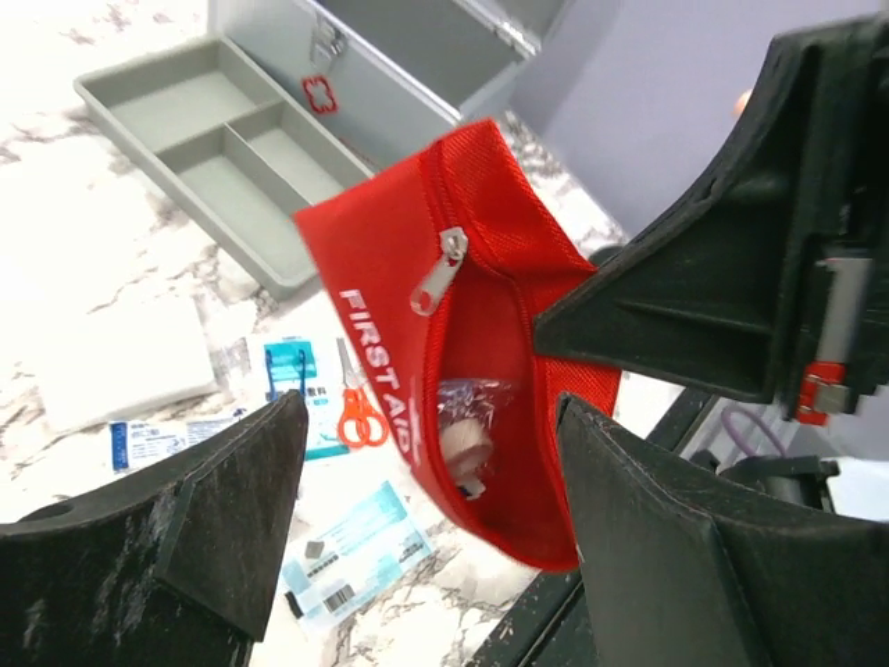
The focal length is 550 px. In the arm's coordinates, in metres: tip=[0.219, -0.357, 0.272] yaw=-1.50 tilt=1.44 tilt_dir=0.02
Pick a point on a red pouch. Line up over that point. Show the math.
Red pouch: pixel (381, 239)
Where the gripper would land: (284, 558)
Gap right in the picture ~ -0.011 m (measured in the arm's xy plane; from this camera angle, the point appears right of the landing spot)
Gap up in the picture ~ 0.074 m
Picture right, in the arm's axes = (cos(yaw), sin(yaw)) = (cos(-1.50), sin(-1.50)) = (0.071, -0.997)
Picture up, in the arm's axes = (-sin(yaw), cos(yaw)) = (0.997, 0.071)
Move = gap right * picture right + gap up * picture up = -0.011 * (0.071, -0.997) + 0.074 * (0.997, 0.071) = (0.073, 0.016) m
Target = tip + move = (0.219, -0.357) + (0.073, 0.016) = (0.292, -0.341) m
Length of the move = sqrt(0.073**2 + 0.016**2) = 0.075 m
Lined up to begin with (within 0.02 m)? 0.075 >= 0.02, so no
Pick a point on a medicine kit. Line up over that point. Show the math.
Medicine kit: pixel (391, 72)
Where the gripper would land: (284, 558)
Gap right in the picture ~ 0.010 m
Gap up in the picture ~ 0.340 m
Picture right, in the arm's axes = (cos(yaw), sin(yaw)) = (cos(-1.50), sin(-1.50)) = (0.071, -0.997)
Picture up, in the arm's axes = (-sin(yaw), cos(yaw)) = (0.997, 0.071)
Move = gap right * picture right + gap up * picture up = 0.010 * (0.071, -0.997) + 0.340 * (0.997, 0.071) = (0.340, 0.014) m
Target = tip + move = (0.219, -0.357) + (0.340, 0.014) = (0.559, -0.343) m
Length of the move = sqrt(0.340**2 + 0.014**2) = 0.340 m
Lined up to begin with (within 0.02 m)? 0.340 >= 0.02, so no
